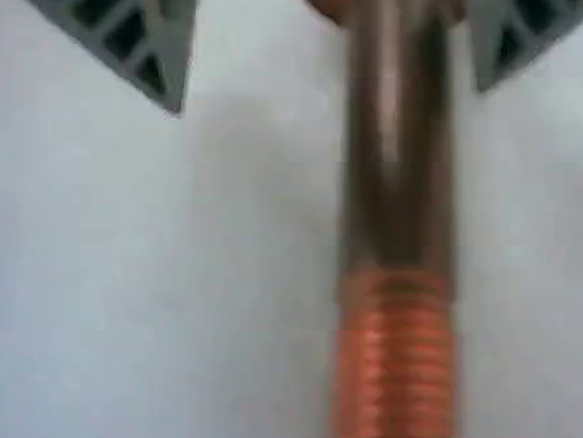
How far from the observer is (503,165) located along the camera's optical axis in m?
0.13

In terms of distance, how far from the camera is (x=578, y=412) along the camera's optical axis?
0.597 ft

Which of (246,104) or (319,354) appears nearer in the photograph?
(246,104)

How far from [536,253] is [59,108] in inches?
4.35

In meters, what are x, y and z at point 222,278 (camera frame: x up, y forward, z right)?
(-0.015, 0.150, -0.017)

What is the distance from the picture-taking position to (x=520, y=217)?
0.14 m

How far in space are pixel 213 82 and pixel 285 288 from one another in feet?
0.20

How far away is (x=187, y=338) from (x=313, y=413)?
0.05 metres

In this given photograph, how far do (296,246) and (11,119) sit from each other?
0.07 m

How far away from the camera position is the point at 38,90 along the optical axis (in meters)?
0.12

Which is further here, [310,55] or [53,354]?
[53,354]

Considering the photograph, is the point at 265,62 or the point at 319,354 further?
the point at 319,354

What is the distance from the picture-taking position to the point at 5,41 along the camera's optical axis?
0.11 meters

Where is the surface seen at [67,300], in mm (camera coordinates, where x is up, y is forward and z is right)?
(-22, 157, -60)

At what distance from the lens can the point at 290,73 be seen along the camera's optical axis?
114 mm

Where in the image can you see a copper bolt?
[394, 219]

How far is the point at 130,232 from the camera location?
0.14m

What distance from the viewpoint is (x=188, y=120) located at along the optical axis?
0.396 feet
